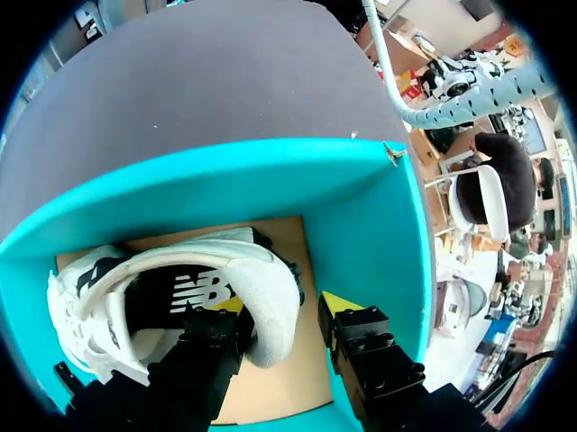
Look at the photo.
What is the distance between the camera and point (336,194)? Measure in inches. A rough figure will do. Close to 4 in.
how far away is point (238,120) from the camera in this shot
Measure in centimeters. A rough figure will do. That's 19 cm.
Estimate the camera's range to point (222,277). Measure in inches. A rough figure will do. Estimated at 5 in.
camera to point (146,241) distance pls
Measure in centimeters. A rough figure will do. Around 15 cm.
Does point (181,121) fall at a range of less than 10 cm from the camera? no
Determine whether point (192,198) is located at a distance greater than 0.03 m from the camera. yes
